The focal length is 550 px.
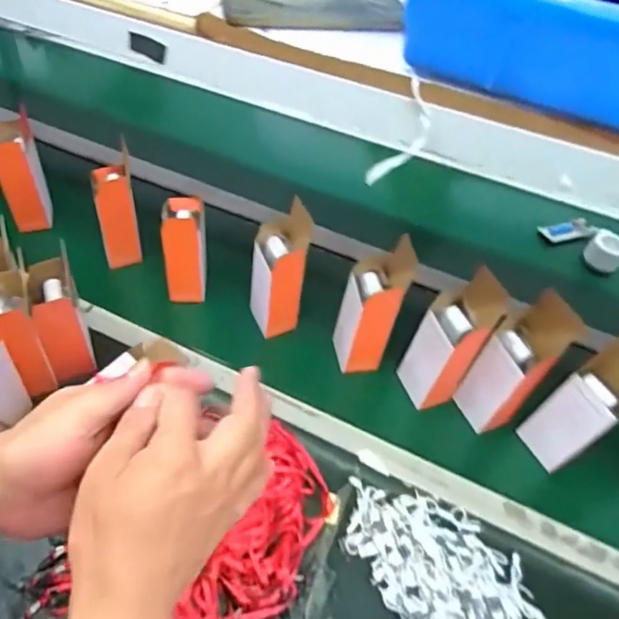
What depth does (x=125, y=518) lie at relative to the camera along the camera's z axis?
1.054 feet

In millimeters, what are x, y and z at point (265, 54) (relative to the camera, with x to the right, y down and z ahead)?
(-37, -209, 417)

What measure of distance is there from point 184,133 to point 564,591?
1202 mm

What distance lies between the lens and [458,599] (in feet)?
2.305

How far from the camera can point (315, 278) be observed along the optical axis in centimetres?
103.1

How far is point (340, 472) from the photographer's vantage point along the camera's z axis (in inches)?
30.25

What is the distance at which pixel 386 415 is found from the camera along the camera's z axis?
41.87 inches

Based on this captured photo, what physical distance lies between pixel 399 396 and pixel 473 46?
781 mm

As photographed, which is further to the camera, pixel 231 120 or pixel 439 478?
pixel 231 120

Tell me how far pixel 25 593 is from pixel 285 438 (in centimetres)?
34.2

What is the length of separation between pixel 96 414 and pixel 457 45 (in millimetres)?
341

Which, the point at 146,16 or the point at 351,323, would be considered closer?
the point at 146,16

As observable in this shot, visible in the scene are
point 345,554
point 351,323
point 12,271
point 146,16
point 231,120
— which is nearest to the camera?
point 146,16

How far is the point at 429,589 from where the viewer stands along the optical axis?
2.283ft

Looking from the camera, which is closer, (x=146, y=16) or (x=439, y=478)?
(x=146, y=16)

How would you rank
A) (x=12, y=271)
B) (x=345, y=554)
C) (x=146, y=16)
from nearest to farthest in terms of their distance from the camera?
(x=146, y=16)
(x=12, y=271)
(x=345, y=554)

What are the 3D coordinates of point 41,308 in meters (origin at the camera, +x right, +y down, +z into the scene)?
(-0.327, -0.003, 0.645)

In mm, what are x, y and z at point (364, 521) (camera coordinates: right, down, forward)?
(62, 253, 737)

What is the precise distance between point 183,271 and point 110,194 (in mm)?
162

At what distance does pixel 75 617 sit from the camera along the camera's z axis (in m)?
0.309

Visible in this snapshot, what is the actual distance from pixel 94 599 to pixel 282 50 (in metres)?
0.385

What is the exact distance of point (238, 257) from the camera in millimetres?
996

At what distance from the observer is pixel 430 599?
2.263 ft
